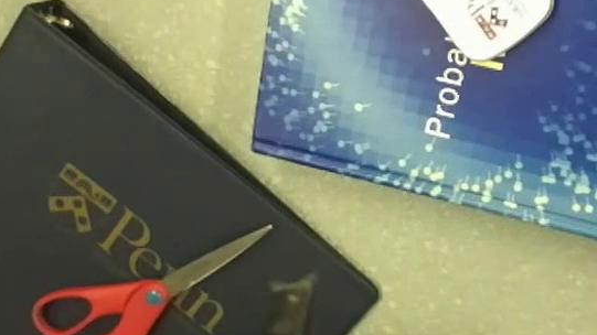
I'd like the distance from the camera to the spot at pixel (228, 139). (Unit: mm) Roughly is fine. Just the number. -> 484
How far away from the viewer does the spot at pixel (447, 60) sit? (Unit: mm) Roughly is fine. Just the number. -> 395
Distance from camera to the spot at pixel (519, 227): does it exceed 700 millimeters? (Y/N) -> N
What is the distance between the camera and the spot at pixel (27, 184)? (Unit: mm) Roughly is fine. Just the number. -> 502
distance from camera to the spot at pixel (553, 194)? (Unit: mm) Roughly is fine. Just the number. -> 392
